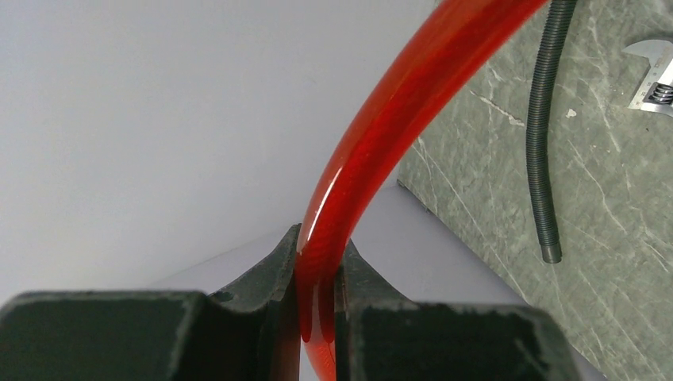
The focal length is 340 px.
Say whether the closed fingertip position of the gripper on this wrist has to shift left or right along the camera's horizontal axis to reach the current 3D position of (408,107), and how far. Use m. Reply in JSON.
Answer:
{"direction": "right", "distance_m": 0.022}

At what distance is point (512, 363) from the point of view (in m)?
0.030

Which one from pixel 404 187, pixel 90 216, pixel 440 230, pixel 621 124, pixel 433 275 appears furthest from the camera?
pixel 404 187

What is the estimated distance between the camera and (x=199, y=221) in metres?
0.609

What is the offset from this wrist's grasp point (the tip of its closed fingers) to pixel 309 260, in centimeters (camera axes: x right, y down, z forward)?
(-0.1, 0.2, -5.3)

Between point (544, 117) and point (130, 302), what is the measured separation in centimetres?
51.6

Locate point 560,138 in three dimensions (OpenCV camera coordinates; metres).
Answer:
(0.297, -0.071, 0.448)

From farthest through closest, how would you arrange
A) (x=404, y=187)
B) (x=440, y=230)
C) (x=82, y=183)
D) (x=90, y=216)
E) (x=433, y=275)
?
(x=404, y=187) > (x=440, y=230) > (x=433, y=275) > (x=90, y=216) > (x=82, y=183)

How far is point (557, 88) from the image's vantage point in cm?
42.9

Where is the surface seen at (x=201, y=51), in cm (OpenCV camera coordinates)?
(-17.0, -17.9, 43.2)

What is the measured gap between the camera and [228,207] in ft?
2.045

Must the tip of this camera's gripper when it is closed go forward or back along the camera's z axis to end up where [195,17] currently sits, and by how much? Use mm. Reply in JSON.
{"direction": "forward", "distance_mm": 255}

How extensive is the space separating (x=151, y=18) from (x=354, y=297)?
17.18 inches

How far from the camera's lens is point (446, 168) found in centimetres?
65.5

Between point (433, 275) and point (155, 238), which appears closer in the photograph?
point (155, 238)

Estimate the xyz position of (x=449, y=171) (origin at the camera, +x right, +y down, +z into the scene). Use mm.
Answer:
(217, -41, 652)

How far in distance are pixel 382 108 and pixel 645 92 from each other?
41.2 centimetres

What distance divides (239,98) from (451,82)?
0.470m

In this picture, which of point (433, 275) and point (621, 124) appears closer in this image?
point (621, 124)

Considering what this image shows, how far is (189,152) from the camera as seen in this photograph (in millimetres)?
515

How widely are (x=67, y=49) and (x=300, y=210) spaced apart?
18.25 inches

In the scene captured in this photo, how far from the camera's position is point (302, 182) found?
0.679m

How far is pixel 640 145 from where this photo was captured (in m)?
0.374

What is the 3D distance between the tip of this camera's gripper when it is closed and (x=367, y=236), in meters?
0.589

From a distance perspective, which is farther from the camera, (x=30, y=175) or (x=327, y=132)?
(x=327, y=132)

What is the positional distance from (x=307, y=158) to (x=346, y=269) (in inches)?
21.93

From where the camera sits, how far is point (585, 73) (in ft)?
1.302
